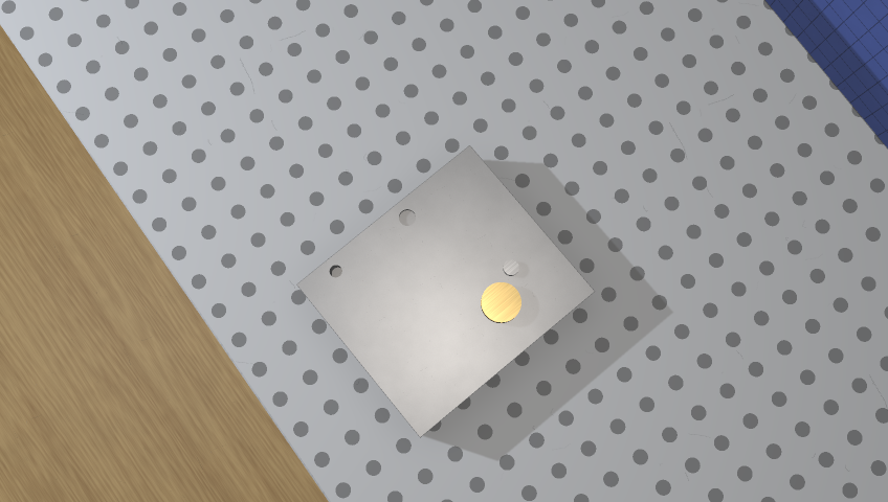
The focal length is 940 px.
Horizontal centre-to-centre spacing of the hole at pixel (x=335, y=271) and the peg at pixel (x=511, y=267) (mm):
162
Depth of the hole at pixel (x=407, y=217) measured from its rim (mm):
5
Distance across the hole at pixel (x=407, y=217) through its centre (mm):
16
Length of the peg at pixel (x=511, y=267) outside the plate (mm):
6
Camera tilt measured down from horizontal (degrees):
81
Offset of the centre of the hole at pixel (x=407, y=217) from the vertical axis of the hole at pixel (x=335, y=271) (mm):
83
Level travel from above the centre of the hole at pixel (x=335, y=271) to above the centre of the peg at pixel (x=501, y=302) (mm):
155
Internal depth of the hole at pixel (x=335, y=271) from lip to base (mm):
17
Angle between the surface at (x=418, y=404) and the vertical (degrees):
90
